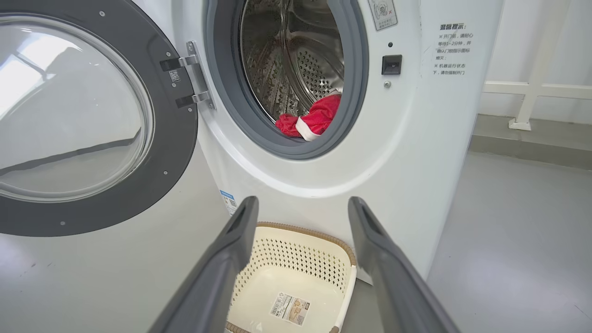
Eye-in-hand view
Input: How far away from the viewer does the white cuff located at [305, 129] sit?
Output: 484 mm
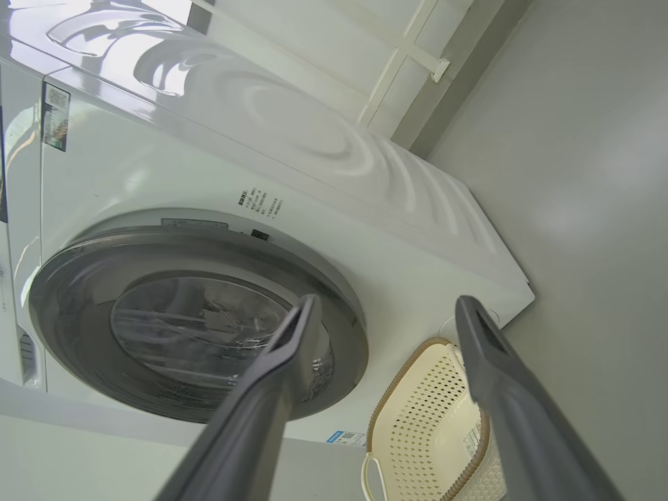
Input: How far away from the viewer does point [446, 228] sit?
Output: 585 mm
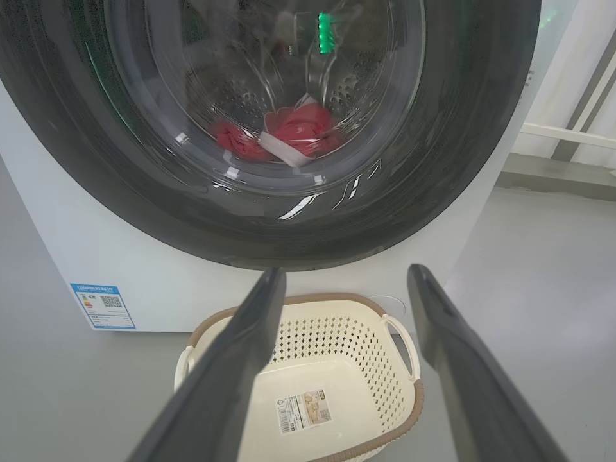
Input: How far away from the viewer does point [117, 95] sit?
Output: 345 mm
